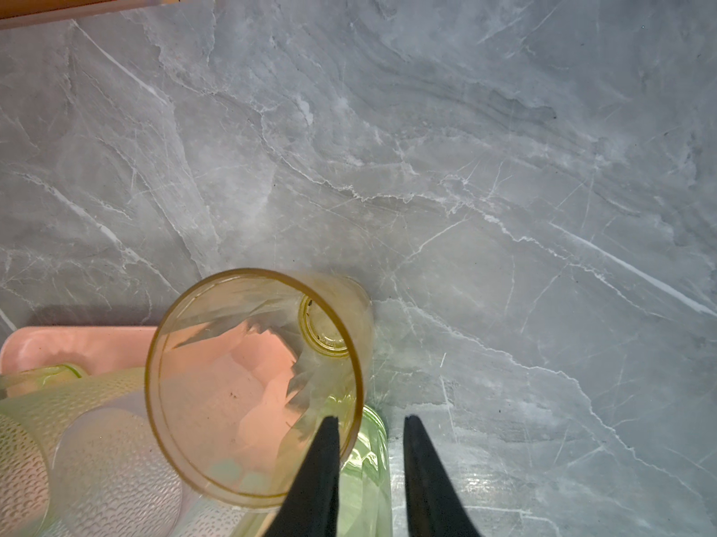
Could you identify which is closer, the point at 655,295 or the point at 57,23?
the point at 655,295

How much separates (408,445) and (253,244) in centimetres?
21.5

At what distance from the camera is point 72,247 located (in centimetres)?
29.0

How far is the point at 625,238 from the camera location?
0.698ft

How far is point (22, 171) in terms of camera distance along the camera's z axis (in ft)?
0.970

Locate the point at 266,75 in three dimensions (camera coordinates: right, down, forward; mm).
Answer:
(-76, -151, 255)

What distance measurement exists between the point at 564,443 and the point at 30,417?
1.137 ft

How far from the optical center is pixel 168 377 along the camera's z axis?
0.402 ft

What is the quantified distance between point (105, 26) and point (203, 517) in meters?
0.371

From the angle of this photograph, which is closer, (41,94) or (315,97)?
(315,97)

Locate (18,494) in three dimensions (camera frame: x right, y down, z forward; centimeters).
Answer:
(-18.5, 11.5, 17.9)

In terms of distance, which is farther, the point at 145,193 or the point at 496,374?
the point at 145,193

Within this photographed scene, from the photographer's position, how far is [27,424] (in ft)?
0.586

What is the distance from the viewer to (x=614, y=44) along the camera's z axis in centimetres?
20.9

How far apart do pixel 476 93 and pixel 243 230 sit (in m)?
0.215

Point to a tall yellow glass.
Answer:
[254,386]

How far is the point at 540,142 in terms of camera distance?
221mm

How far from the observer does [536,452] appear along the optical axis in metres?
0.229
